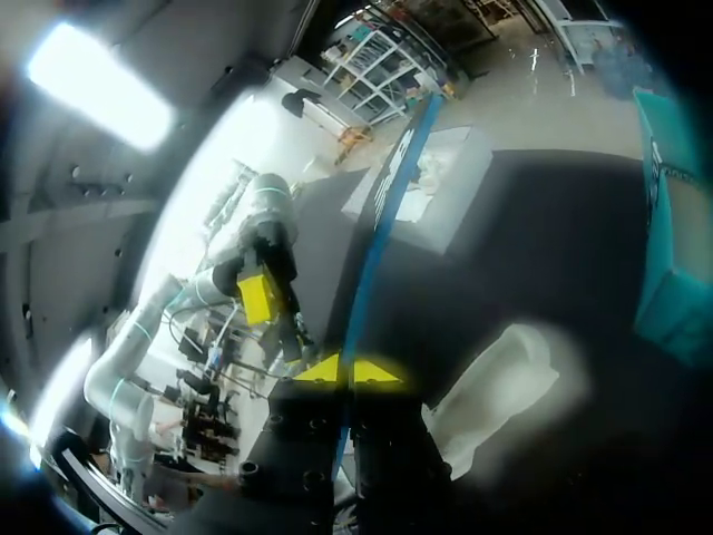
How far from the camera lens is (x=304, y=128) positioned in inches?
160.17

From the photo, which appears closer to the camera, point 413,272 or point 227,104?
point 413,272

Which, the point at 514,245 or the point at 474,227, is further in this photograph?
the point at 474,227

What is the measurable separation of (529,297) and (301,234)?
1253 mm

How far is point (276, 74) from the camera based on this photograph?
11.304ft

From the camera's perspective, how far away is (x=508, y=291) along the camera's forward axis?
0.986 ft

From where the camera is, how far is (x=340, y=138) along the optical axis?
441.0cm

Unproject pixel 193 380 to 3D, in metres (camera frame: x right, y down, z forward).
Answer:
(-2.606, 1.839, 2.978)

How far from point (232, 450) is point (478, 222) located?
373.5 cm

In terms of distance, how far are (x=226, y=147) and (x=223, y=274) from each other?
4516 millimetres

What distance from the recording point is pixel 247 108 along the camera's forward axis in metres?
3.477

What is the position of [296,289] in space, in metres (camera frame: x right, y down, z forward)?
(-0.227, 0.081, 1.000)

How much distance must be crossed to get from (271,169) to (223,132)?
1.287 metres

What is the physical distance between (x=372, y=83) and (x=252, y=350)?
16.398 ft

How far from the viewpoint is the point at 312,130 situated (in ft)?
13.584

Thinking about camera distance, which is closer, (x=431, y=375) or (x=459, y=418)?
(x=459, y=418)

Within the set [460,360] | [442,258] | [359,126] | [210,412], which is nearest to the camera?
[460,360]

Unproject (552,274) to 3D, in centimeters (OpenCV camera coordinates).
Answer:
(29.4, 0.6, 24.7)

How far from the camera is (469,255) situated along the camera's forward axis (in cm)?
39.3

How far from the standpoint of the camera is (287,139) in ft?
13.128

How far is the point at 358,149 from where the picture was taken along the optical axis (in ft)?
14.525

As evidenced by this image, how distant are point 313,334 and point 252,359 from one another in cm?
306.6

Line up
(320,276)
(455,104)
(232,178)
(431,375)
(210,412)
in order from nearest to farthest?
(431,375) → (320,276) → (232,178) → (455,104) → (210,412)
